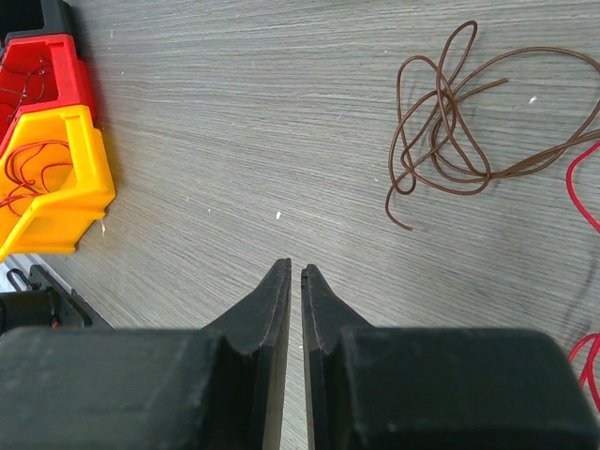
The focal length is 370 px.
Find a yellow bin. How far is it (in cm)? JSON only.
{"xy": [49, 222], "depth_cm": 40.9}
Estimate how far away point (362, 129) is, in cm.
23.8
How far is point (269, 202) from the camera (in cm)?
28.3
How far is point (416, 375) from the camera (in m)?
0.032
